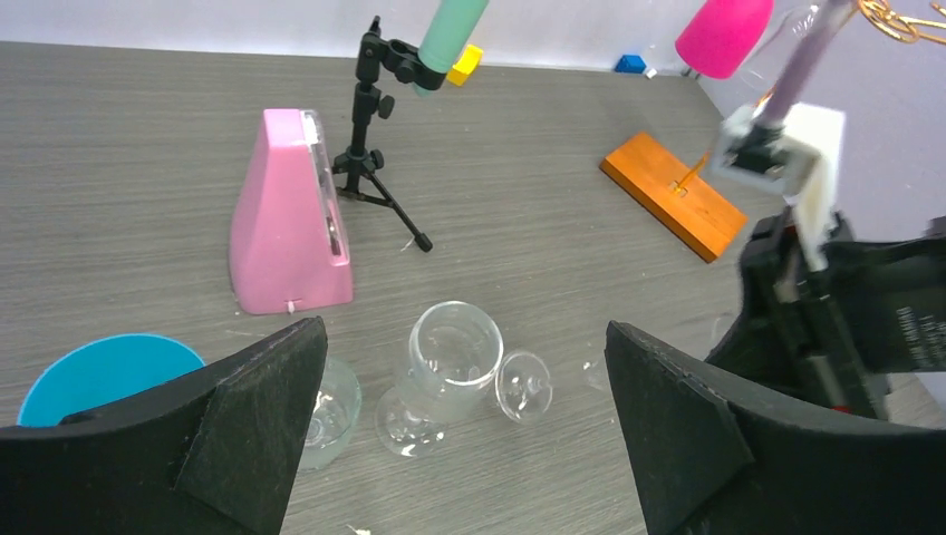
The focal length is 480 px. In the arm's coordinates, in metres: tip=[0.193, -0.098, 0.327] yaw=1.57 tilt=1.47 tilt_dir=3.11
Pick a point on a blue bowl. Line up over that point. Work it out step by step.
Blue bowl: pixel (126, 362)
Spot straight below the gripper: (364, 496)
Gap right in the picture ≈ -0.155 m
Gap up in the picture ≈ 0.043 m
Picture right, in the arm's axes = (cos(yaw), sin(yaw)) = (cos(1.57), sin(1.57)) = (0.001, 1.000)
Picture up, in the arm's axes = (-sin(yaw), cos(yaw)) = (-1.000, 0.001)
Move = gap right × picture right + gap up × picture up = -0.155 × (0.001, 1.000) + 0.043 × (-1.000, 0.001) = (-0.043, -0.155) m
Target = tip + move = (0.193, -0.098) + (-0.043, -0.155) = (0.150, -0.253) m
Distance to move = √((-0.043)² + (-0.155)²) = 0.161 m
Already lined up (within 0.02 m)? 0.161 ≥ 0.02, so no
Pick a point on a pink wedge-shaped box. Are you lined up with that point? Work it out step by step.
Pink wedge-shaped box: pixel (290, 266)
Spot straight below the gripper: (364, 496)
Gap right in the picture ≈ -0.090 m
Gap up in the picture ≈ 0.168 m
Picture right, in the arm's axes = (cos(yaw), sin(yaw)) = (cos(1.57), sin(1.57)) = (0.001, 1.000)
Picture up, in the arm's axes = (-sin(yaw), cos(yaw)) = (-1.000, 0.001)
Move = gap right × picture right + gap up × picture up = -0.090 × (0.001, 1.000) + 0.168 × (-1.000, 0.001) = (-0.168, -0.090) m
Target = tip + move = (0.193, -0.098) + (-0.168, -0.090) = (0.025, -0.188) m
Distance to move = √((-0.168)² + (-0.090)²) = 0.191 m
Lined up (within 0.02 m)? 0.191 ≥ 0.02, so no
